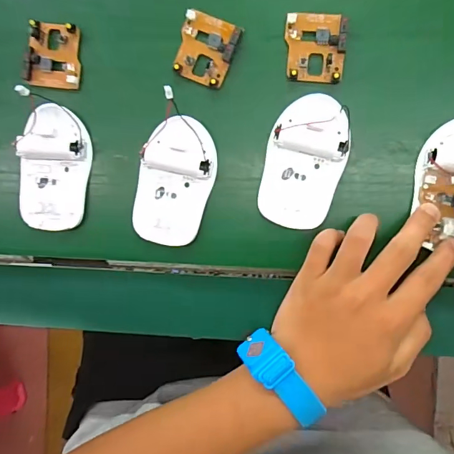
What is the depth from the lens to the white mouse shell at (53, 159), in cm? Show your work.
Opposite edges: (51, 102), (51, 231)
Physical size parallel to the image plane ≈ 10.3 cm
Size in pixels = 231 − 102 = 129 px
Focal length ≈ 420 px
Distance from the camera = focal length × physical size ÷ size in pixels = 420 × 10.3 ÷ 129 = 33.5 cm
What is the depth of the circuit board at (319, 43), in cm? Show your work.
Opposite edges: (316, 13), (316, 83)
Physical size parallel to the image plane ≈ 5.2 cm
Size in pixels = 83 − 13 = 70 px
Distance from the camera = focal length × physical size ÷ size in pixels = 420 × 5.2 ÷ 70 = 31.2 cm
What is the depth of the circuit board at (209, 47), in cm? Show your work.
Opposite edges: (216, 17), (192, 81)
Physical size parallel to the image plane ≈ 5.2 cm
Size in pixels = √((216 − 192)² + (81 − 17)²) = 68 px
Distance from the camera = focal length × physical size ÷ size in pixels = 420 × 5.2 ÷ 68 = 32.1 cm
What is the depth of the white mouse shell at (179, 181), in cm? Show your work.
Opposite edges: (189, 116), (160, 244)
Physical size parallel to the image plane ≈ 10.2 cm
Size in pixels = √((189 − 160)² + (244 − 116)²) = 131 px
Distance from the camera = focal length × physical size ÷ size in pixels = 420 × 10.2 ÷ 131 = 32.7 cm
